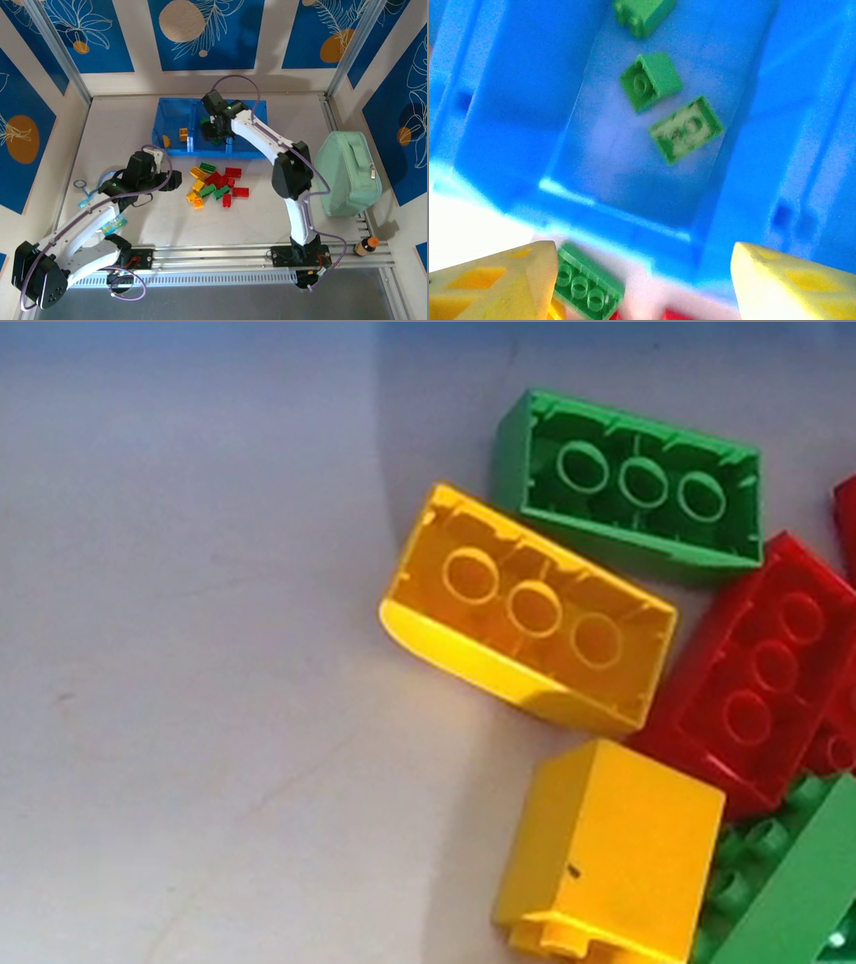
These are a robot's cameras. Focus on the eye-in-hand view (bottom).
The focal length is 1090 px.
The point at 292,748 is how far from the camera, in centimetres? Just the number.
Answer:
23.3
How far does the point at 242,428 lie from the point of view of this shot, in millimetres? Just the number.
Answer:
252
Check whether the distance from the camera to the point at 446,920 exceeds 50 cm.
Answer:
No
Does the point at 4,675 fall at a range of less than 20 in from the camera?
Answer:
Yes
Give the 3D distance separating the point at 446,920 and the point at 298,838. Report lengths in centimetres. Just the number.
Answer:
3.7
